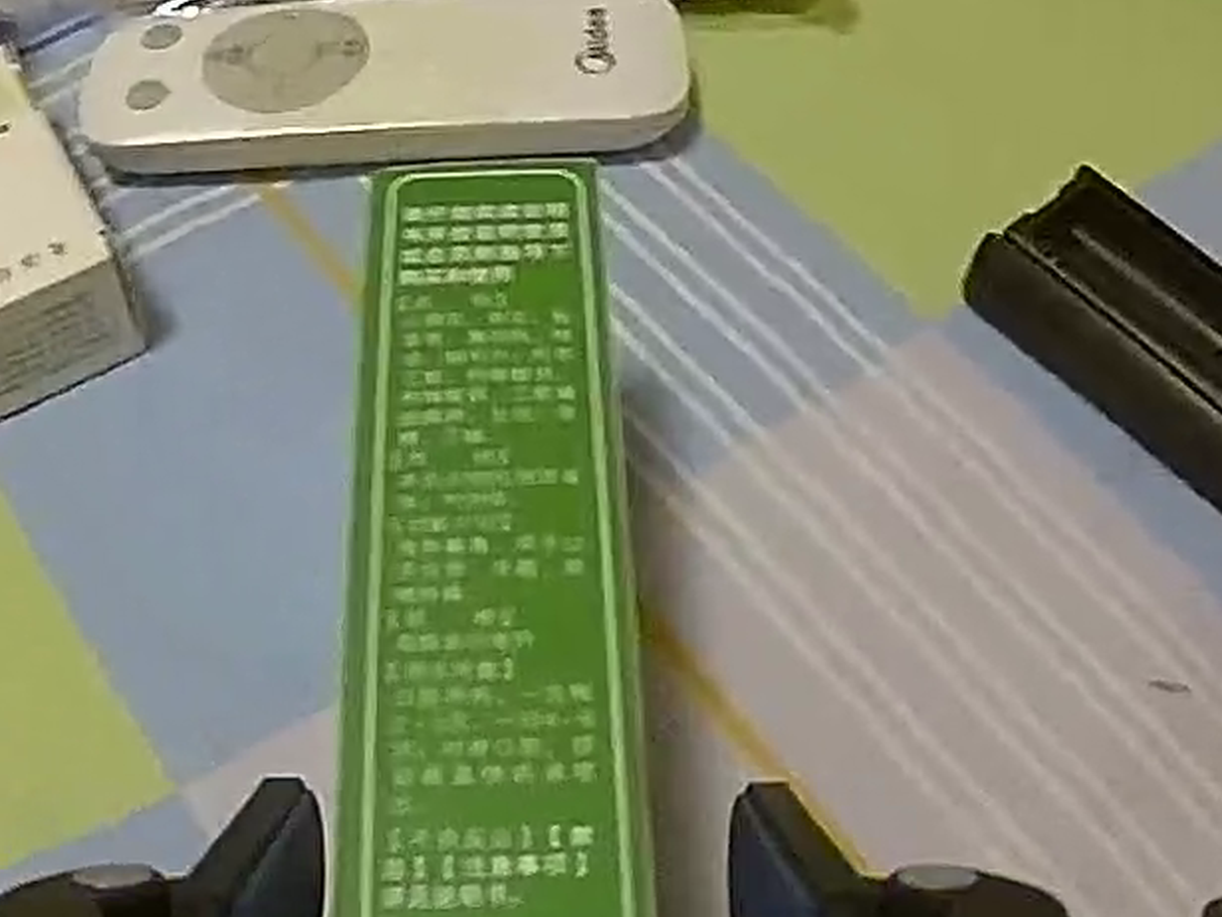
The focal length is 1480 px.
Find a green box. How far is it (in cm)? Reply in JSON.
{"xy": [494, 866], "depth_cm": 13.2}
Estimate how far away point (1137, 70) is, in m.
0.284
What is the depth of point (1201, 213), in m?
0.260
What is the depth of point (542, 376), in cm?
16.9
